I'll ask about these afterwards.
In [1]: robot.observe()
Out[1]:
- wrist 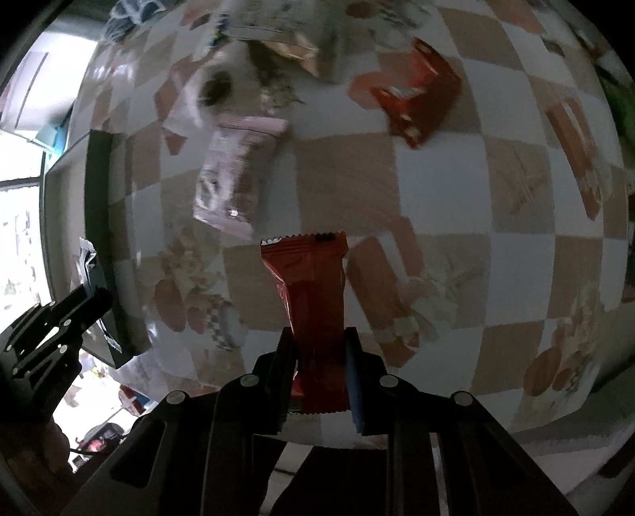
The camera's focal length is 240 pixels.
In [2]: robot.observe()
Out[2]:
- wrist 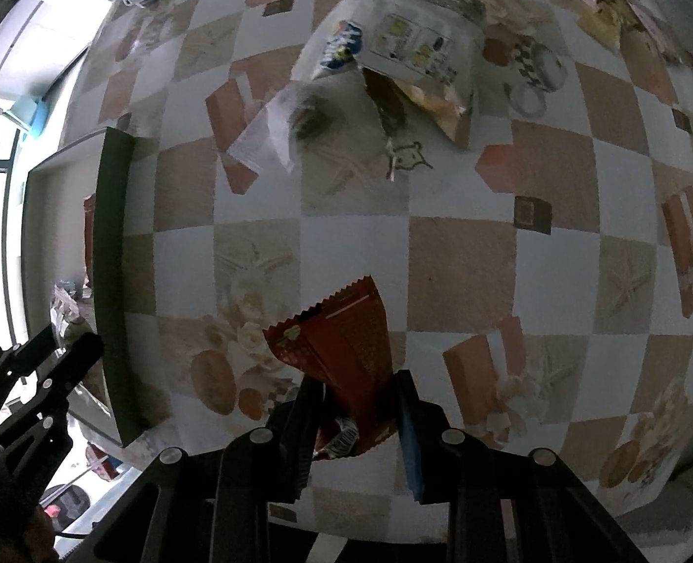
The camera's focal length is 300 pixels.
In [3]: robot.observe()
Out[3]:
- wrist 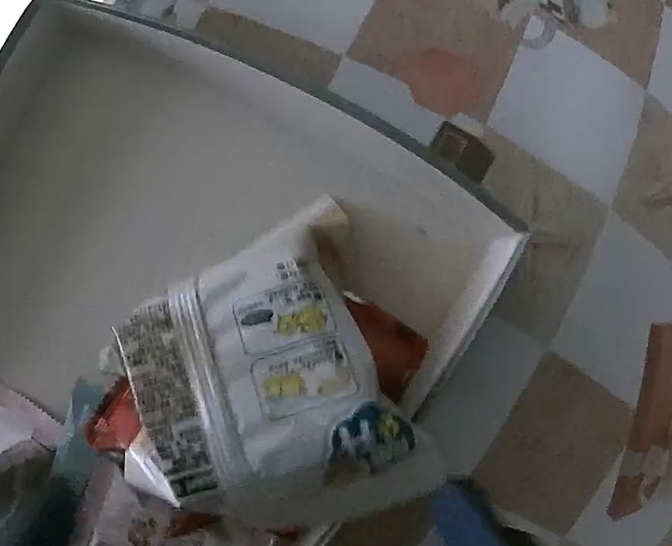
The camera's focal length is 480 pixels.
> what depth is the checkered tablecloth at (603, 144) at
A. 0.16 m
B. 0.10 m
A
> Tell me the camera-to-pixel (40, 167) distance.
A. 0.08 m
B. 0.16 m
B
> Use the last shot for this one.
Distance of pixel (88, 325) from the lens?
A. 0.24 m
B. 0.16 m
B
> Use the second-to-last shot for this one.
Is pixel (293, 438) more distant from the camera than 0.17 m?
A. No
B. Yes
A
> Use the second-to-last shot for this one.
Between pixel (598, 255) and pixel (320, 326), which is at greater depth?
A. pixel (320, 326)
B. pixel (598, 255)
B
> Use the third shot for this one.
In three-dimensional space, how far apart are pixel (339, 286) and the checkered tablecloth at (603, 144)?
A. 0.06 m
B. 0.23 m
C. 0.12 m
C
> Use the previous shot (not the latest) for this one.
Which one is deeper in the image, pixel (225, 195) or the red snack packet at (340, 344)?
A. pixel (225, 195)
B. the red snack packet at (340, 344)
A
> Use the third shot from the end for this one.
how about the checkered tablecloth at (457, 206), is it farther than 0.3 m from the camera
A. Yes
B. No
B
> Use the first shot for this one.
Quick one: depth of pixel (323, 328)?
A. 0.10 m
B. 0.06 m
A
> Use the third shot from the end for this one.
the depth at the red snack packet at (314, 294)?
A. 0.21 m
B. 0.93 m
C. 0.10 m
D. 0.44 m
C
